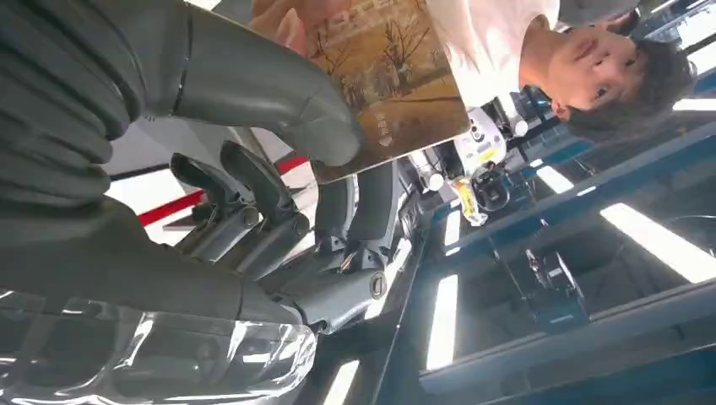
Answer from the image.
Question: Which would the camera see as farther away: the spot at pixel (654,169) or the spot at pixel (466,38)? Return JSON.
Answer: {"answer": "spot at pixel (654,169)"}

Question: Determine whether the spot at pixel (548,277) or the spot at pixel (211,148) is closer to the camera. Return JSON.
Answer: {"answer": "spot at pixel (211,148)"}

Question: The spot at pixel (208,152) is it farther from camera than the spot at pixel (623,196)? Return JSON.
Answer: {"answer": false}

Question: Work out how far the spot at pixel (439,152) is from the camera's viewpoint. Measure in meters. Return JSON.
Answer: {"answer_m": 1.90}

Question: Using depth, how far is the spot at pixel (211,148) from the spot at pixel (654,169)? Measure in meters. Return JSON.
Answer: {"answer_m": 4.43}

